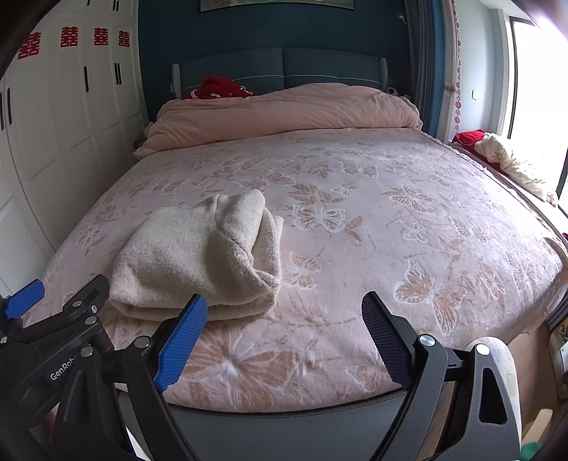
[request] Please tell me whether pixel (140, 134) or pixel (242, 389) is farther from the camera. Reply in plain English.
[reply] Pixel (140, 134) is further.
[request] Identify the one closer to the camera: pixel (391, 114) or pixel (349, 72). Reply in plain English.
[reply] It looks like pixel (391, 114) is nearer.
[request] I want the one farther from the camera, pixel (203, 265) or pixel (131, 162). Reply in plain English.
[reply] Pixel (131, 162) is deeper.
